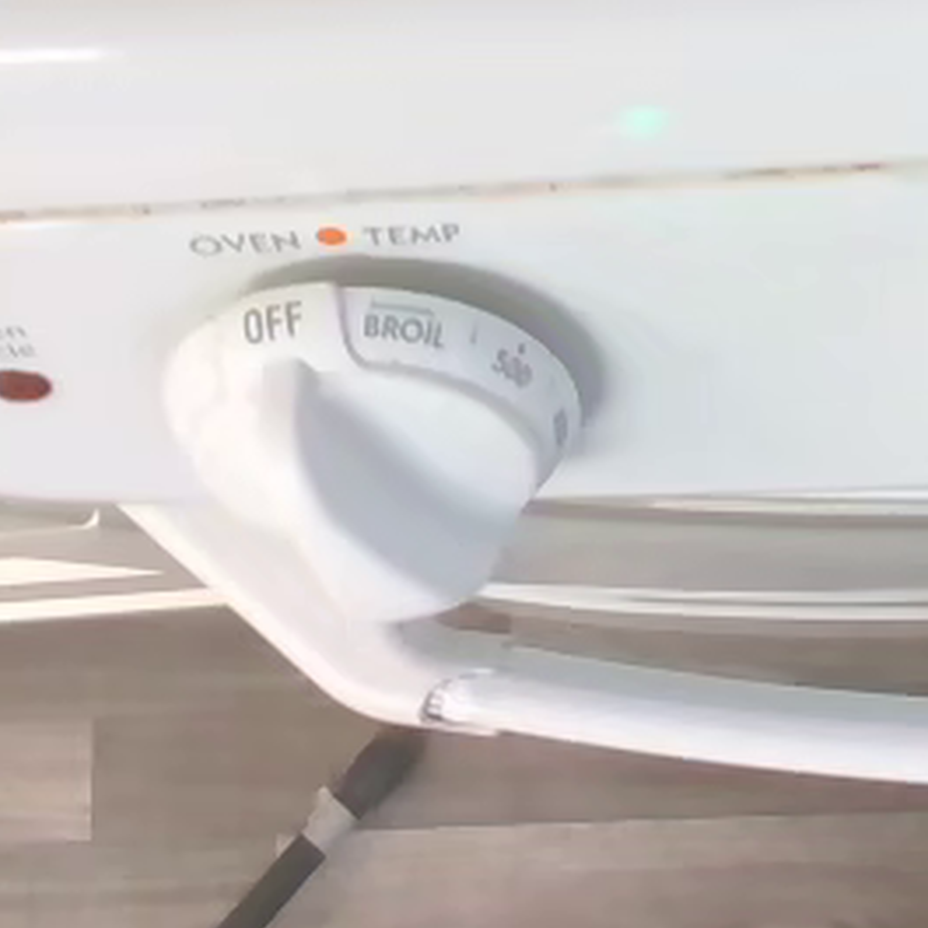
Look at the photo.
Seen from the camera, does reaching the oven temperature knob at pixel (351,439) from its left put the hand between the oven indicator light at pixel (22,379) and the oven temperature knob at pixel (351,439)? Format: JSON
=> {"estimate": "yes"}
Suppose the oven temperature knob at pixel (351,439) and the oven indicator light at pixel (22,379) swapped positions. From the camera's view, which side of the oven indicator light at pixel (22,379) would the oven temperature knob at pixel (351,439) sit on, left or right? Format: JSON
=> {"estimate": "left"}
